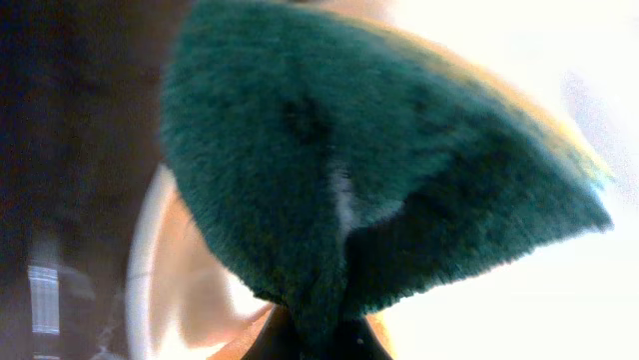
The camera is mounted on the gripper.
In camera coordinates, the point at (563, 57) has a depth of 0.113m.
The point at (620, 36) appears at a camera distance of 0.111m.
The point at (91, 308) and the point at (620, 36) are 0.193m apart.
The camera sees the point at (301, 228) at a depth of 0.095m.
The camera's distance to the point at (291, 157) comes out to 0.100m.
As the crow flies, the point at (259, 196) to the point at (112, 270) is 0.048m.
